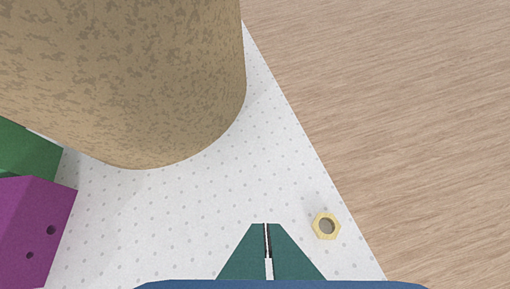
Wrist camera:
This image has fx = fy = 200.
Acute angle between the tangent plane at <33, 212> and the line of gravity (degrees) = 0
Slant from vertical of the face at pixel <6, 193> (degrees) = 90
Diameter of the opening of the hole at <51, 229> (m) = 0.007
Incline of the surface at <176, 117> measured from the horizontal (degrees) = 87
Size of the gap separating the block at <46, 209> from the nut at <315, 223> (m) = 0.183
